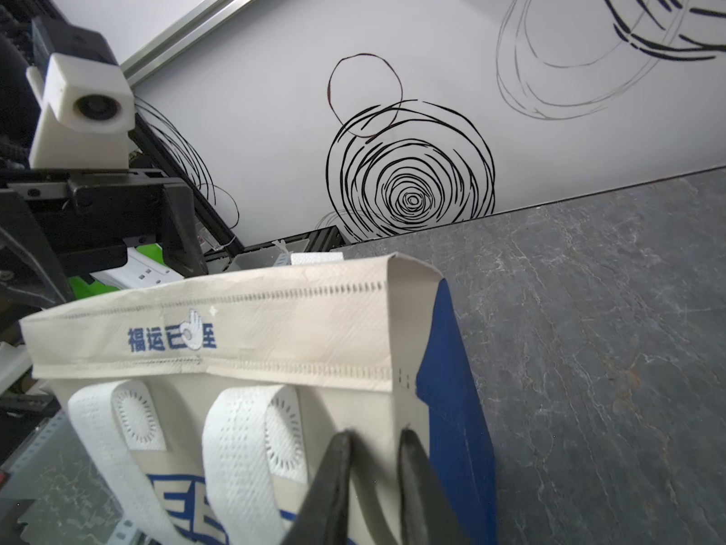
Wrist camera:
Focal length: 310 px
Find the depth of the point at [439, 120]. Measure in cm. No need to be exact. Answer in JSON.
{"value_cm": 48}

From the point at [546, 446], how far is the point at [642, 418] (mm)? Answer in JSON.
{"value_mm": 76}

